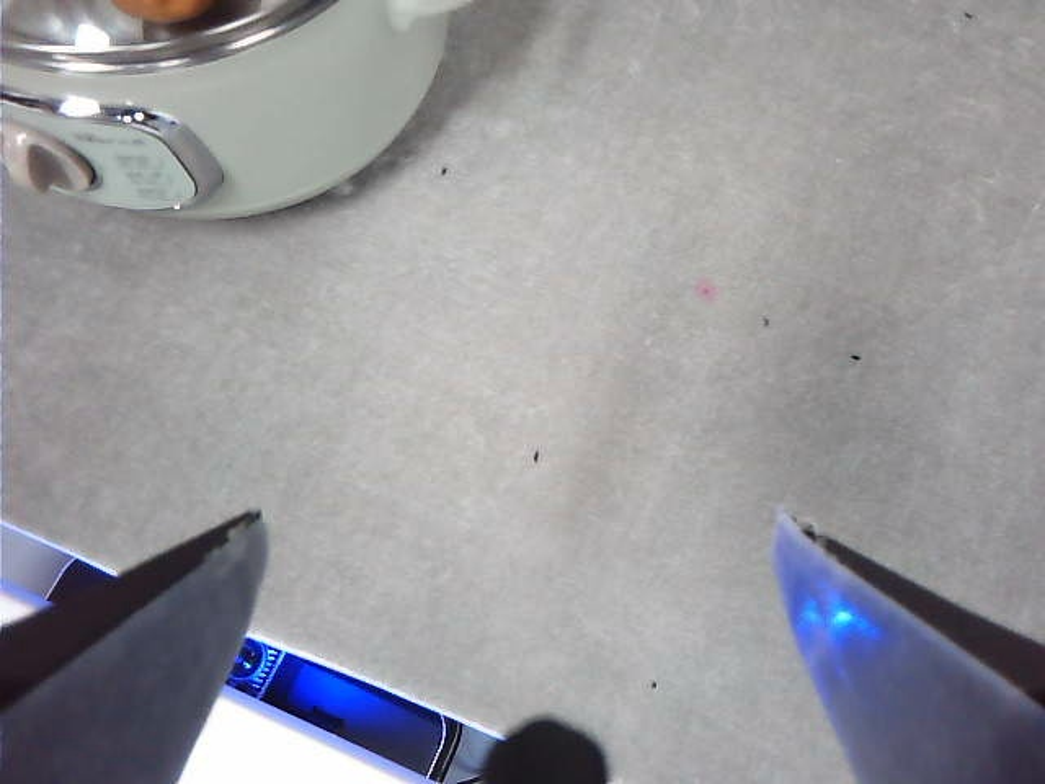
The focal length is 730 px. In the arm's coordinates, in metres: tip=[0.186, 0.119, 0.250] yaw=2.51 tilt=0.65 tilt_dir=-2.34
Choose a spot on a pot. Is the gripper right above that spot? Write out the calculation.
Pot: at (231, 115)
Where the gripper would land: (478, 570)
Gap right in the image ≈ -0.109 m
Gap up in the image ≈ 0.171 m
Image right, in the arm's axes = (cos(yaw), sin(yaw)) = (cos(2.51), sin(2.51)) = (-0.807, 0.590)
Image up, in the arm's axes = (-sin(yaw), cos(yaw)) = (-0.590, -0.807)
Move = gap right × image right + gap up × image up = -0.109 × (-0.807, 0.590) + 0.171 × (-0.590, -0.807) = (-0.013, -0.202) m
New position = tip + move = (0.186, 0.119) + (-0.013, -0.202) = (0.173, -0.083) m
Length of the move = √((-0.013)² + (-0.202)²) = 0.202 m
Lined up (within 0.02 m)? 0.202 ≥ 0.02, so no
